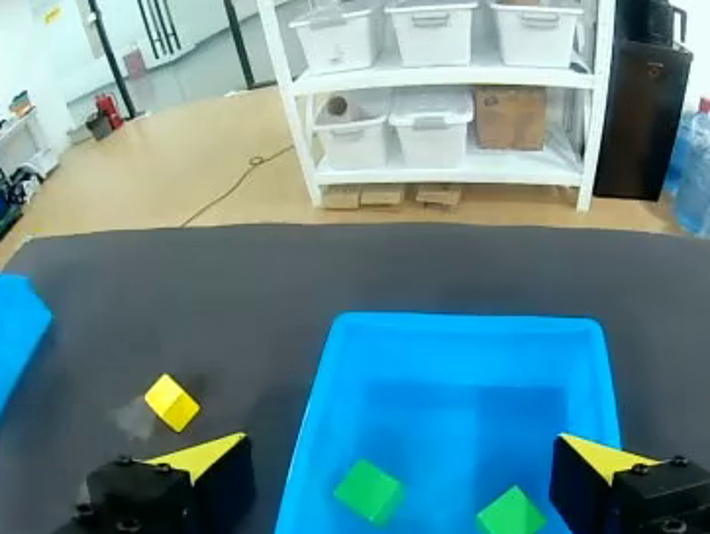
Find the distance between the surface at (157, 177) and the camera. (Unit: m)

About 2.388 meters.

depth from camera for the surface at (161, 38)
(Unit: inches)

About 118.3 inches.

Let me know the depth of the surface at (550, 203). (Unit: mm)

About 1475 millimeters.

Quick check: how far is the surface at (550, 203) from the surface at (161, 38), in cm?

About 345.2 centimeters.

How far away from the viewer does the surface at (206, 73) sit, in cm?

About 320.9 centimeters.

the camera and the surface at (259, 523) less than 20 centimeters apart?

No.

